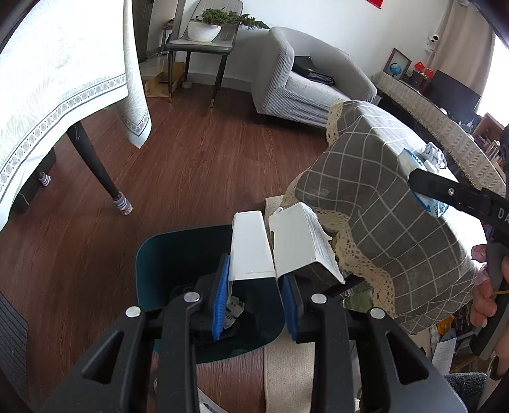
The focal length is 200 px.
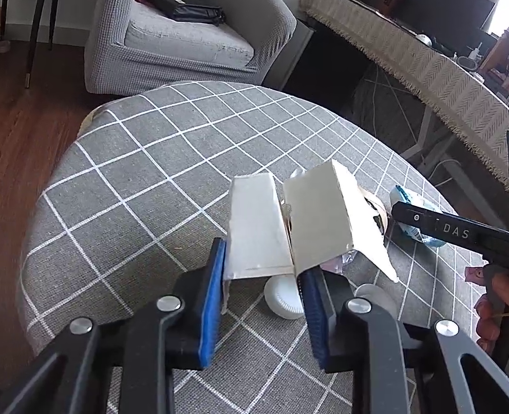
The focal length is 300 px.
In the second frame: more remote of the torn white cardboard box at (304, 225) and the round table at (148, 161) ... the round table
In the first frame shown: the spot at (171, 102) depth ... 1.144 m
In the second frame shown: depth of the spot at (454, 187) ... 1.015 m
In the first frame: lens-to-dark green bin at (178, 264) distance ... 0.414 m
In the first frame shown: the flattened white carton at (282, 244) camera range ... 0.118 m
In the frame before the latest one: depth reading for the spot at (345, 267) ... 0.253 m
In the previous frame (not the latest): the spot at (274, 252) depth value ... 0.117 m
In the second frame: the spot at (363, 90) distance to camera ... 1.618 m
